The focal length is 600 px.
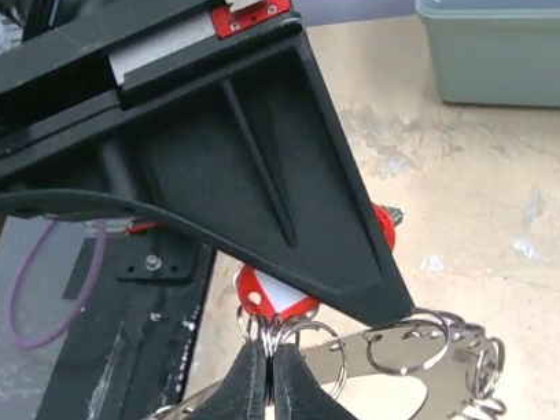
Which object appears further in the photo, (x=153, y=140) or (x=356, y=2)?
(x=356, y=2)

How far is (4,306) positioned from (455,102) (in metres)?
0.45

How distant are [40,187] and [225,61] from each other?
0.07m

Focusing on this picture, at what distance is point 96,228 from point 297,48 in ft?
1.46

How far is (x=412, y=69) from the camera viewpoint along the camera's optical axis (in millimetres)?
617

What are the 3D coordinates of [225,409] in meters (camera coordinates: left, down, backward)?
(0.009, 0.032, -0.093)

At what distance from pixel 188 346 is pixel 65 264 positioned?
15.8 centimetres

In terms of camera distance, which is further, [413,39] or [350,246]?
[413,39]

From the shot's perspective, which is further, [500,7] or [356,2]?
[356,2]

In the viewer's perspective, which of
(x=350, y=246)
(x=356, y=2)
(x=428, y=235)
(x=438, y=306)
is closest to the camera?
(x=350, y=246)

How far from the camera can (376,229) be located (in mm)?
161

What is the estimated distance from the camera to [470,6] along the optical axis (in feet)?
1.56

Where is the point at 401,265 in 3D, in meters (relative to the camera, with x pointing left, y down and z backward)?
(-0.096, 0.044, -0.469)

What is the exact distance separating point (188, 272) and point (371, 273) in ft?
1.16

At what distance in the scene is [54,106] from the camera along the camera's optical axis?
0.540 ft

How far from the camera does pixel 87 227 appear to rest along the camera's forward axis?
0.56 m

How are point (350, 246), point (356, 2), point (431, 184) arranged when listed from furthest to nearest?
point (356, 2)
point (431, 184)
point (350, 246)

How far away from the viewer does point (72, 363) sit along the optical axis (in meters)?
0.47

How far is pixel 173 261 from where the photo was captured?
0.51 m

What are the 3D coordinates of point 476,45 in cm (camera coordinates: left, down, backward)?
(-16.3, -13.5, -49.7)

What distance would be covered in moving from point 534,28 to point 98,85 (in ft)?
1.32

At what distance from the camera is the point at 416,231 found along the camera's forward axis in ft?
1.60

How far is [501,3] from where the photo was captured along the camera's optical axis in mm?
466
